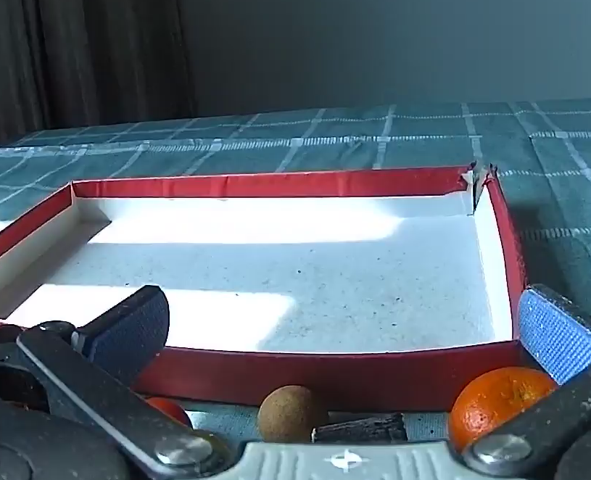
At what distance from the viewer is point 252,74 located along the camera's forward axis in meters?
1.320

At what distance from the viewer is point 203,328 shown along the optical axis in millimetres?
280

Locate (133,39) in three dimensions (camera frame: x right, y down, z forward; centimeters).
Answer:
(-41.0, -48.1, 123.5)

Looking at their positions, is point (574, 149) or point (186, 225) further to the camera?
point (574, 149)

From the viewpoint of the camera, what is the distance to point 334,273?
0.319m

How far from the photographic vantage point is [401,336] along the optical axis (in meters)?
0.260

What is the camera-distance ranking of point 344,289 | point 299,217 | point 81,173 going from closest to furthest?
1. point 344,289
2. point 299,217
3. point 81,173

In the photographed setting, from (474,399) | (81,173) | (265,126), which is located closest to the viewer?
(474,399)

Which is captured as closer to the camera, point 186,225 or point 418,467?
point 418,467

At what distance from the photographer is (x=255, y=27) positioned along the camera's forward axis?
1.262 metres

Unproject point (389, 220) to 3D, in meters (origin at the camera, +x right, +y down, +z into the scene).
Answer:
(0.063, -0.013, 0.359)

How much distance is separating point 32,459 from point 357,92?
48.31 inches

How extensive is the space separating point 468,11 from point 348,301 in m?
0.942

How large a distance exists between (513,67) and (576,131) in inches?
21.94

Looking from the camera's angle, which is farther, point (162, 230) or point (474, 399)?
point (162, 230)

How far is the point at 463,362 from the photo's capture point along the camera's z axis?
0.195m

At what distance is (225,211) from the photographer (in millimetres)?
379

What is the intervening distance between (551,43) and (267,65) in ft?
2.229

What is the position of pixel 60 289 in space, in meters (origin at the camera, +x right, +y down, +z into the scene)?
(-0.148, 0.035, 0.319)

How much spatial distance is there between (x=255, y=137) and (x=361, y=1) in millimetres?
671

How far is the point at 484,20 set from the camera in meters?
1.009

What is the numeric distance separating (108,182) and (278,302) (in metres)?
0.187

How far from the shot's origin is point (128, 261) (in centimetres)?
34.9
